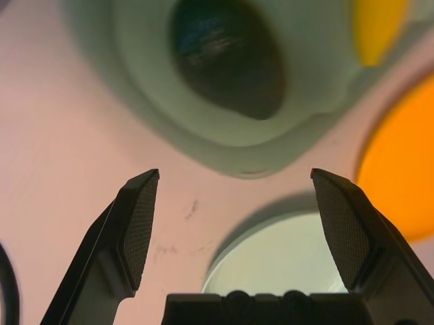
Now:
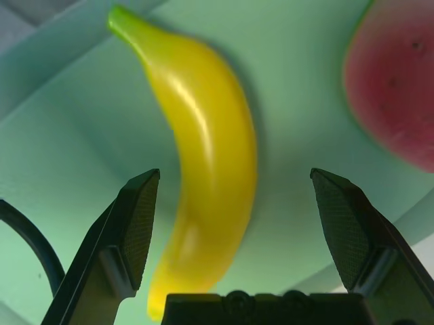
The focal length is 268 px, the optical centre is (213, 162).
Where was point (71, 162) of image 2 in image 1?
out of view
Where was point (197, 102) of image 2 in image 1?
out of view
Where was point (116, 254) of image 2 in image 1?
on the gripper
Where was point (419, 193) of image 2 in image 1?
out of view
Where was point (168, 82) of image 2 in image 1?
out of view
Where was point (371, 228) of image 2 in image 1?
on the gripper
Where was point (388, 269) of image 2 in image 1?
on the gripper
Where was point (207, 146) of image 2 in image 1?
out of view
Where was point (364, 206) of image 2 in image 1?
on the gripper
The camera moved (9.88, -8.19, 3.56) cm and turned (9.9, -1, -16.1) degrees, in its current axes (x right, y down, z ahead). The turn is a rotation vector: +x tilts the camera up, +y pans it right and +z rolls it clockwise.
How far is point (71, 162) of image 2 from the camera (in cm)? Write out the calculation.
Match in image 1: out of view, so can't triangulate
Estimated depth ≈ 14.0 cm
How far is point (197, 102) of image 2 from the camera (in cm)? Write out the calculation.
Match in image 1: out of view, so can't triangulate
Estimated depth ≈ 12.2 cm
